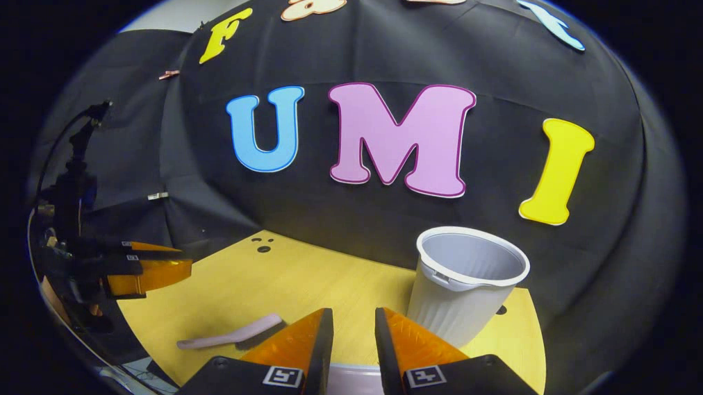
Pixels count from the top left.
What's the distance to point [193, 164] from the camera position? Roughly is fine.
75 centimetres
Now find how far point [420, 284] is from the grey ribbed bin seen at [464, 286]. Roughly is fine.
9 centimetres
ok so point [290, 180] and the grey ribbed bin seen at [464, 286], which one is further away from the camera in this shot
Point [290, 180]
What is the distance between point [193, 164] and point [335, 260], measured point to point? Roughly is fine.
73 centimetres
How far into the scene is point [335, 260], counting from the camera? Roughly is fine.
69 centimetres
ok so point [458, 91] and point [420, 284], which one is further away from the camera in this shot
Point [458, 91]
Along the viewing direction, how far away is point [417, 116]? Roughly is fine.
46 centimetres
